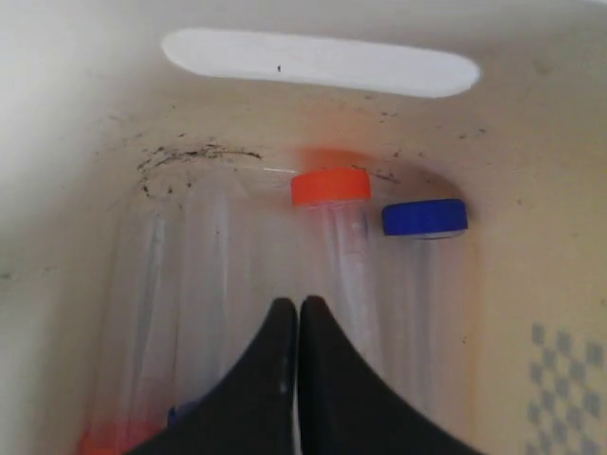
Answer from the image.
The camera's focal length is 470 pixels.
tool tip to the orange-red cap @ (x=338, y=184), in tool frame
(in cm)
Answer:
1.6 right, 1.4 up, 8.3 forward
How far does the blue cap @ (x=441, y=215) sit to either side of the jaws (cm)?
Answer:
6.0 right
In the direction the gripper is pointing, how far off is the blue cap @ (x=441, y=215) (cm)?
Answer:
8.2
